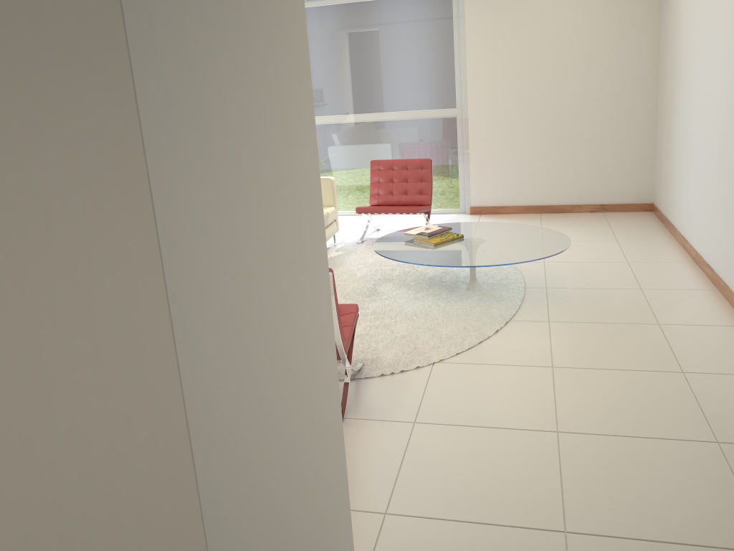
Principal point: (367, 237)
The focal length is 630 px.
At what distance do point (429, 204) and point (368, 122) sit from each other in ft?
5.18

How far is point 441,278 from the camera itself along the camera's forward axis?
17.7 ft

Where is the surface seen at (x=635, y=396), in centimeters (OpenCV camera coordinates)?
(141, 83, 333)

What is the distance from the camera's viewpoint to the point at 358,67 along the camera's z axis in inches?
302

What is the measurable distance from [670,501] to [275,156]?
217 centimetres

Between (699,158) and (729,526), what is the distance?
3.65m

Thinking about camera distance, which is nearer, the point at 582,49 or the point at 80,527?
the point at 80,527

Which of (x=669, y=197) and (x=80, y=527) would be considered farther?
(x=669, y=197)

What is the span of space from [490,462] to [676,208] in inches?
167

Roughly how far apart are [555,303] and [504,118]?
326 centimetres

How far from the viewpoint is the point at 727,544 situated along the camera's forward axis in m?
2.29

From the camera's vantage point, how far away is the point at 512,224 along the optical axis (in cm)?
543

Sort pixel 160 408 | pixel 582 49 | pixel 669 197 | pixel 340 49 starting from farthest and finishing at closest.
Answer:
pixel 340 49 > pixel 582 49 > pixel 669 197 > pixel 160 408

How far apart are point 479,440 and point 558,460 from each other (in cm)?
38

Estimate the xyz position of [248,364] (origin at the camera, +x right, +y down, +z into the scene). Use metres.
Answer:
(-0.24, 0.26, 1.31)

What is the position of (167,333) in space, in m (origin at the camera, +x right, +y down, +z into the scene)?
(-0.33, 0.16, 1.04)

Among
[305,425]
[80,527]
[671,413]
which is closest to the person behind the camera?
[80,527]

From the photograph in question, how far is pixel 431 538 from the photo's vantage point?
2.42 meters

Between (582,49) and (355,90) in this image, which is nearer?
(582,49)

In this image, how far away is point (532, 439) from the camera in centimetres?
302

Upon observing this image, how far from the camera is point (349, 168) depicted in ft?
26.4

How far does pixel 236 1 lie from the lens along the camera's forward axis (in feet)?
4.16

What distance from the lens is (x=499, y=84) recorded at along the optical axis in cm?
728
